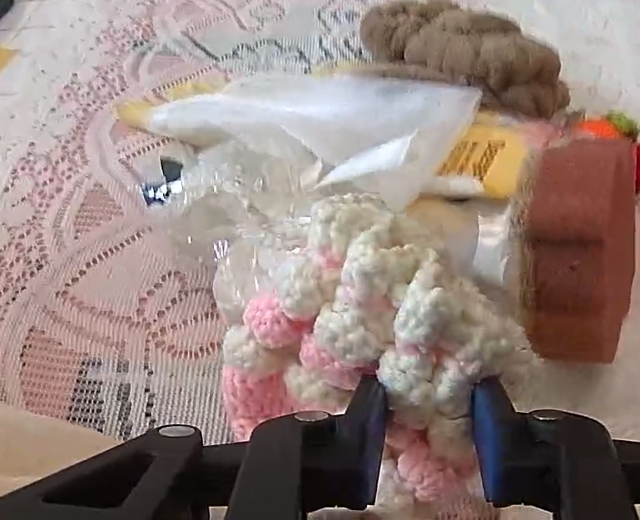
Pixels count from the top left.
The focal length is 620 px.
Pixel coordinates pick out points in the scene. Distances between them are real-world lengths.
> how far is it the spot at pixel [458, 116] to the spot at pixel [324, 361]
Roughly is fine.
0.17 metres.
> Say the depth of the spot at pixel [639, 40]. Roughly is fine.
0.45 metres.
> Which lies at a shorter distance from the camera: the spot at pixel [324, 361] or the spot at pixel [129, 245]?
The spot at pixel [324, 361].
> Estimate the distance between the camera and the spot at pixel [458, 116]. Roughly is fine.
0.28 metres.
